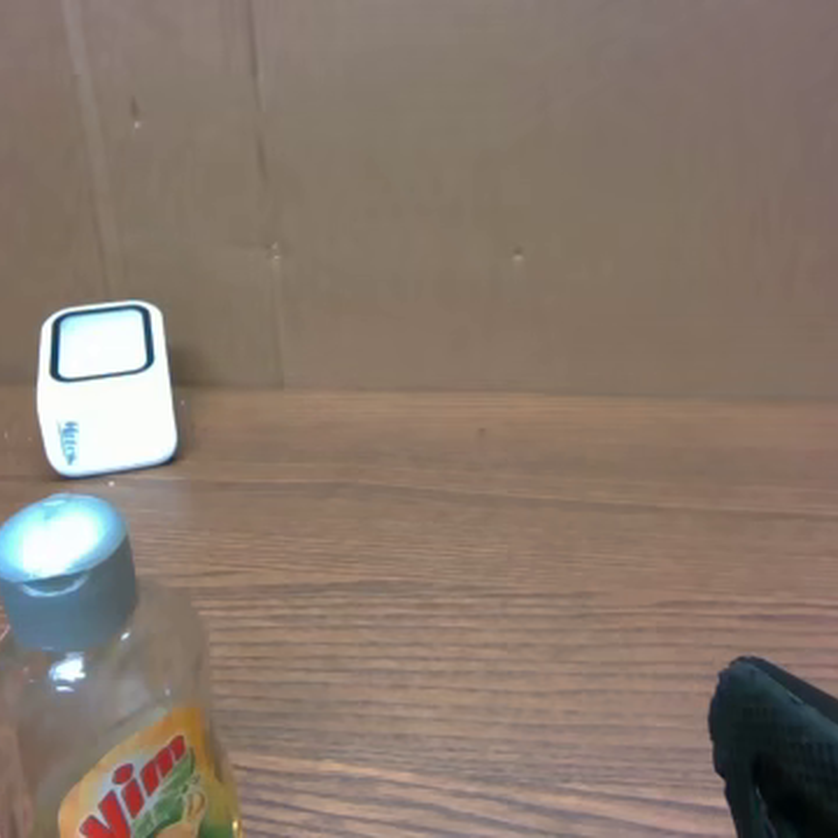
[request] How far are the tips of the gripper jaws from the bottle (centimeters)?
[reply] 11 centimetres
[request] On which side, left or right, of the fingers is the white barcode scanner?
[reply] left
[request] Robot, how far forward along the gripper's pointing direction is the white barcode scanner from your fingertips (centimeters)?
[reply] 39 centimetres
